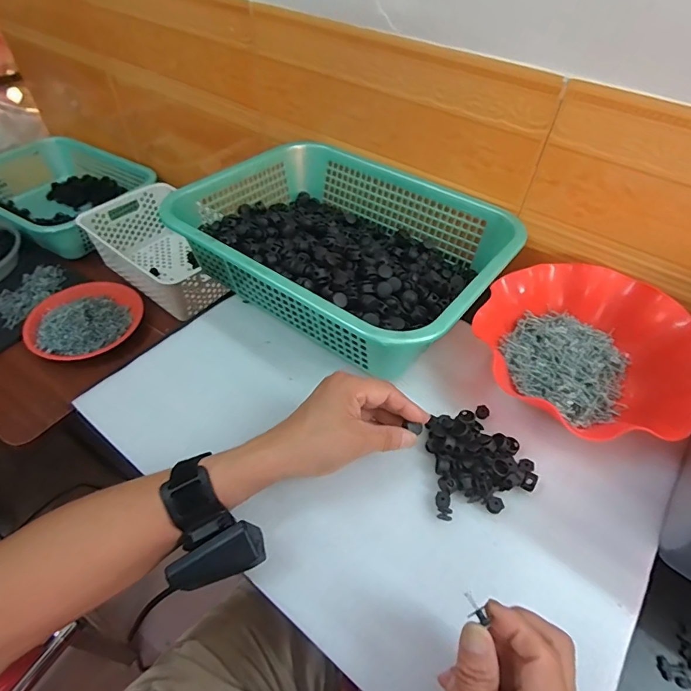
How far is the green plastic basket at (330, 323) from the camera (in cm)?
56.8
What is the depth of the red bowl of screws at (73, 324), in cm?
80.4
